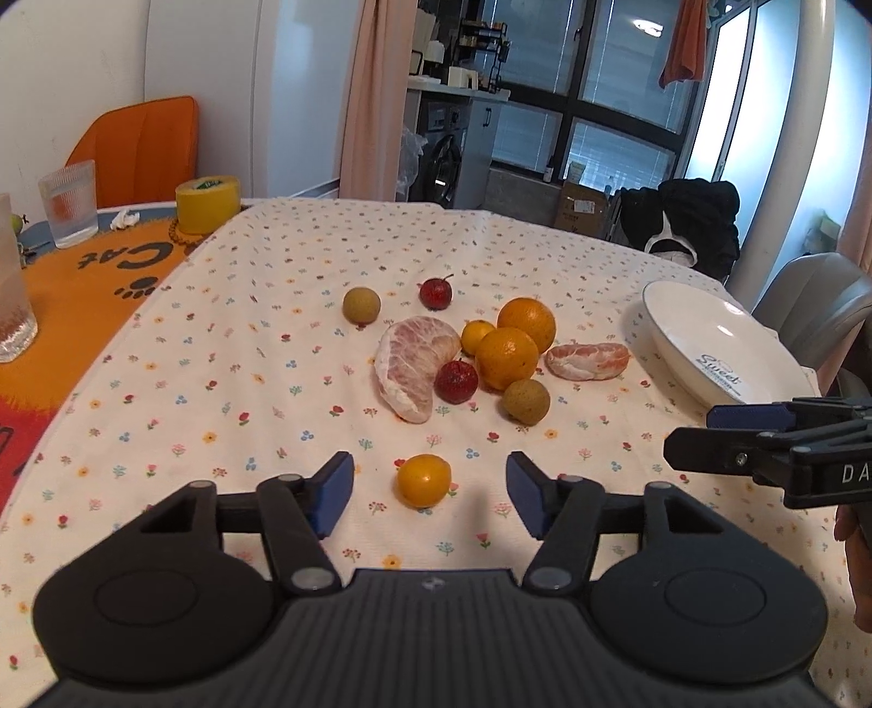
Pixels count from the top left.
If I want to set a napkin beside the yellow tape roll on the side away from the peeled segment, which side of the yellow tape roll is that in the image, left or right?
left

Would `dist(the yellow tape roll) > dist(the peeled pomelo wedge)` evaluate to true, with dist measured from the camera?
yes

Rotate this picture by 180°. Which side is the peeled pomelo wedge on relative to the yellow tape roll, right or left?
left

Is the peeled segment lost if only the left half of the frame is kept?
yes

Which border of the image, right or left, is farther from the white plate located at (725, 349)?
left

